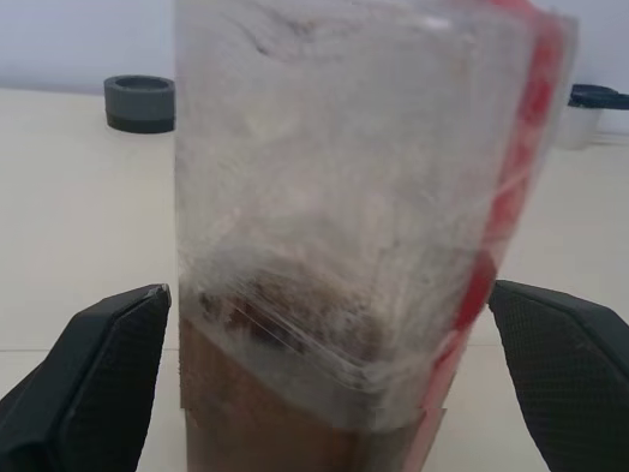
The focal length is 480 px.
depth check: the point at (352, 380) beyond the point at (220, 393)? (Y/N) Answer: N
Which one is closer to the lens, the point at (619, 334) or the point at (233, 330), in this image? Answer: the point at (619, 334)
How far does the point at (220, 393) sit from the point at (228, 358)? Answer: 1.1 cm
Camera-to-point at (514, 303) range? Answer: 9.2 cm
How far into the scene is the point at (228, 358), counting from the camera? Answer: 9.6 cm
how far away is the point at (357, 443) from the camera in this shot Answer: 8.3 cm
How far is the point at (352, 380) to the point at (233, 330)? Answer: 2.8 cm
